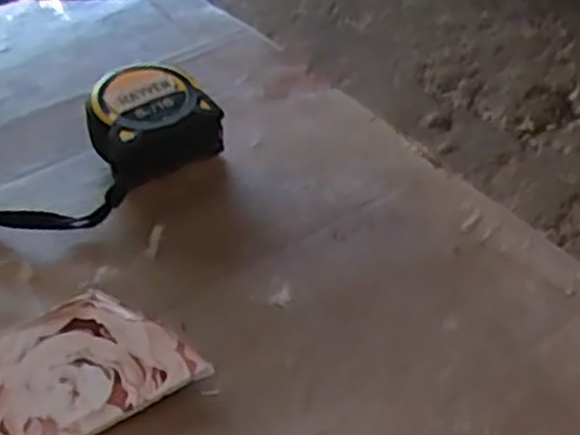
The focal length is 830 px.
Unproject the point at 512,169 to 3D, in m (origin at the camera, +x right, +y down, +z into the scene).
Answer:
(0.453, -0.097, 1.710)

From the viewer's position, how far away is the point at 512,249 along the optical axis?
43.3 cm

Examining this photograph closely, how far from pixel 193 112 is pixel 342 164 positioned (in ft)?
0.30

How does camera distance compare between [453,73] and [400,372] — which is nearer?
[400,372]

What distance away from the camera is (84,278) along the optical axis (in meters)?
0.41

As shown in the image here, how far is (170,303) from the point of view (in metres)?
0.40

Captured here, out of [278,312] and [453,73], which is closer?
[278,312]

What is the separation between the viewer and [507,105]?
1884mm

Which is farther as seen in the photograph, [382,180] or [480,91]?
[480,91]

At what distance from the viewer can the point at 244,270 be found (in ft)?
1.38

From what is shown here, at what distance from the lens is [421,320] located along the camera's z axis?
39.6cm

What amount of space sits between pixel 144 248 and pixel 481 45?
175.1cm

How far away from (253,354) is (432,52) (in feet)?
5.66

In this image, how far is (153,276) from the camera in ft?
1.37

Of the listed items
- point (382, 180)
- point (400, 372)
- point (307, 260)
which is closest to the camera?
point (400, 372)

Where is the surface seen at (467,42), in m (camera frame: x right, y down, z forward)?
(0.432, -0.426, 2.039)

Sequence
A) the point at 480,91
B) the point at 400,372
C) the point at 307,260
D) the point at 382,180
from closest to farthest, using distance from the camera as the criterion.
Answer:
the point at 400,372
the point at 307,260
the point at 382,180
the point at 480,91

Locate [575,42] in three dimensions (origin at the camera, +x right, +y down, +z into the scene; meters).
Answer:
(0.696, -0.426, 2.048)

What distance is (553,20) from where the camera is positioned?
2138 millimetres

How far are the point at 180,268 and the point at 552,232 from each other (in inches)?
50.78

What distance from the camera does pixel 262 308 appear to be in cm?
40.3

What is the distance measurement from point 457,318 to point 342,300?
0.06 meters

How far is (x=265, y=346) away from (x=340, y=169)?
0.13 metres
